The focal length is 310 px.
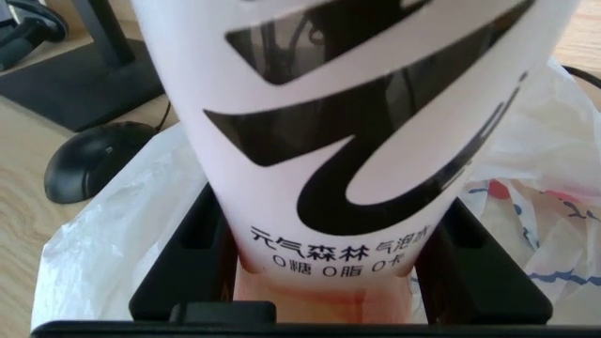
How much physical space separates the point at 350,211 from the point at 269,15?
1.48 inches

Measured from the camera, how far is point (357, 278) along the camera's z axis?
77 mm

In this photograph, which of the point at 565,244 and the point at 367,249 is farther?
the point at 565,244

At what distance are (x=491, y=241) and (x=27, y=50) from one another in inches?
25.21

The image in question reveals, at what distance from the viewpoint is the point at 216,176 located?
0.066m

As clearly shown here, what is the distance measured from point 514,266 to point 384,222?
0.039 meters

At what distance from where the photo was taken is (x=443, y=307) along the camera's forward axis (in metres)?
0.079

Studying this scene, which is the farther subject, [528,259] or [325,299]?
[528,259]

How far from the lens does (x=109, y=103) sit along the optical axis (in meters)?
0.343

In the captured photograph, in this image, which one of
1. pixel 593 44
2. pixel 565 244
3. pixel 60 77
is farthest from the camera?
pixel 60 77

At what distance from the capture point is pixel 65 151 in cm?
24.0

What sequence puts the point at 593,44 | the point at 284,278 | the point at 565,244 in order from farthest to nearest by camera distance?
the point at 593,44
the point at 565,244
the point at 284,278

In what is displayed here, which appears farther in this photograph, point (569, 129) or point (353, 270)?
point (569, 129)

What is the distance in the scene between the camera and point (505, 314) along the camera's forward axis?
0.208 feet

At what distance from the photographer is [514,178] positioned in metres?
0.187

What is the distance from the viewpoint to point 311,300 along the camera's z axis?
85mm

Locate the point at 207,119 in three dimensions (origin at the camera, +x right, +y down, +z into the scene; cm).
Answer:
(-1.6, -0.9, 5.3)

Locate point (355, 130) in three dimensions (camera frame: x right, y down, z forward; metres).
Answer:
(0.009, -0.006, 0.048)

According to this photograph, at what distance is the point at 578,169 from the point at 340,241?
0.556 ft

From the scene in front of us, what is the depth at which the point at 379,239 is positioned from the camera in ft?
0.220

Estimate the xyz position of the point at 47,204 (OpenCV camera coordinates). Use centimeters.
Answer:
(-20.4, 2.8, 24.7)

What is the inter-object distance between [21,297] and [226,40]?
236 mm

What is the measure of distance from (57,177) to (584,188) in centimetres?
34.1
